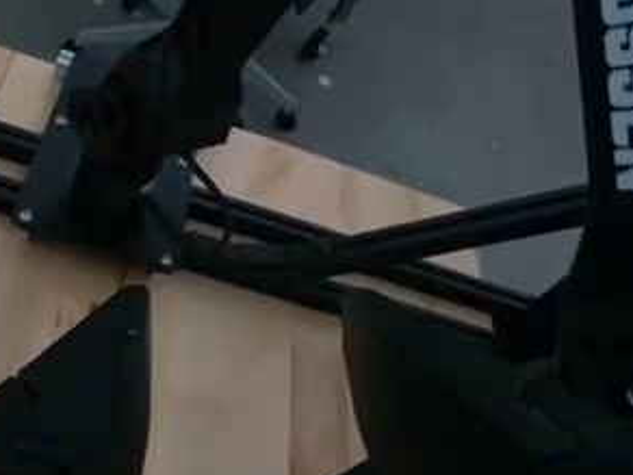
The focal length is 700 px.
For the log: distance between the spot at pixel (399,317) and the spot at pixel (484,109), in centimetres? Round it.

I get 267 centimetres.

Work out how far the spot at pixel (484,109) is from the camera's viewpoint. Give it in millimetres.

2663 millimetres, roughly.

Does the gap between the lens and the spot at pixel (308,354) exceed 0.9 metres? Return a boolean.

False

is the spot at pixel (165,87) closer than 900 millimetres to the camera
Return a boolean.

True

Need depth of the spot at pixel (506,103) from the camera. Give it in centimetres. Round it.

277 centimetres, roughly.

